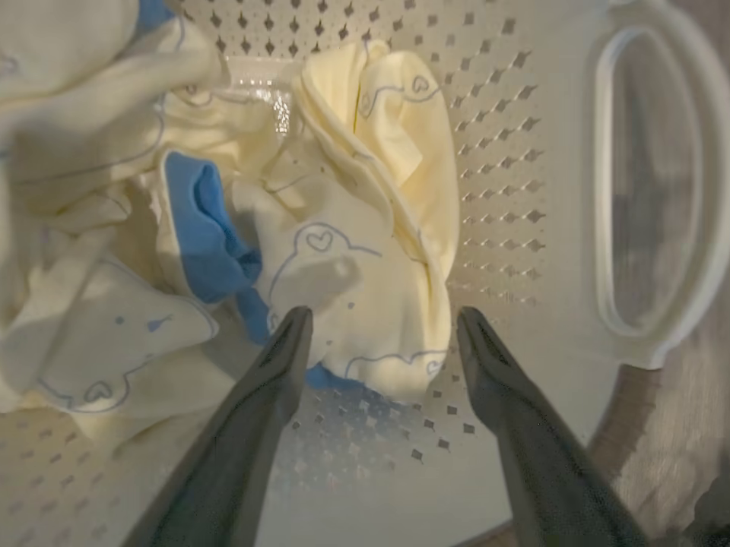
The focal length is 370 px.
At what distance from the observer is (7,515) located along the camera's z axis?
14.8 centimetres

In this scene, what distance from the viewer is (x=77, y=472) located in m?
0.17

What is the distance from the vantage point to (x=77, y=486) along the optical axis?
0.16 m

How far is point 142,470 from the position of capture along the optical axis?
0.562 ft

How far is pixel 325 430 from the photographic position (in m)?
0.18

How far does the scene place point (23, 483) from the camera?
0.16m
